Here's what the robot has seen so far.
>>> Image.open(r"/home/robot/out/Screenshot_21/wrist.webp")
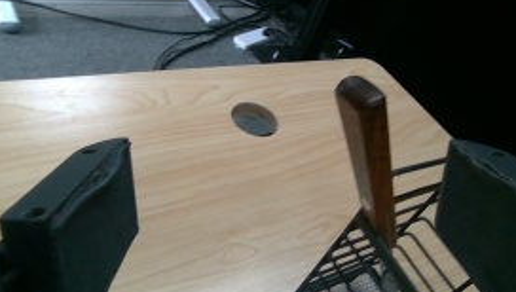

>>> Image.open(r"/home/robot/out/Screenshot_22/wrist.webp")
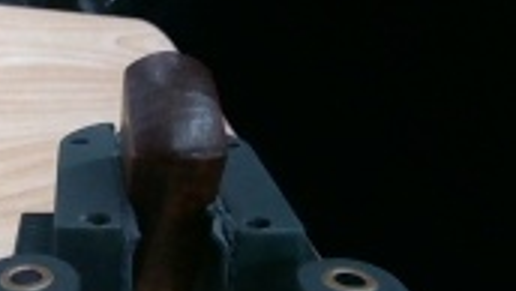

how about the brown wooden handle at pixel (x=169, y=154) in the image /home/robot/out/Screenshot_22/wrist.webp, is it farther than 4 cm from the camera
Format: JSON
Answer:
{"result": true}
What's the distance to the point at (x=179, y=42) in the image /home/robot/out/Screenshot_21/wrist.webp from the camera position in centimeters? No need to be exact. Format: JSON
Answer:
{"result_cm": 167}
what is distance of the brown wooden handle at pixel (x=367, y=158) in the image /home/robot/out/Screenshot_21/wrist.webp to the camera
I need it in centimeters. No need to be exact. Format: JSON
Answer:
{"result_cm": 14}
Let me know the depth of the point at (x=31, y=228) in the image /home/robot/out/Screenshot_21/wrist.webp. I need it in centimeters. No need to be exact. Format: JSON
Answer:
{"result_cm": 7}
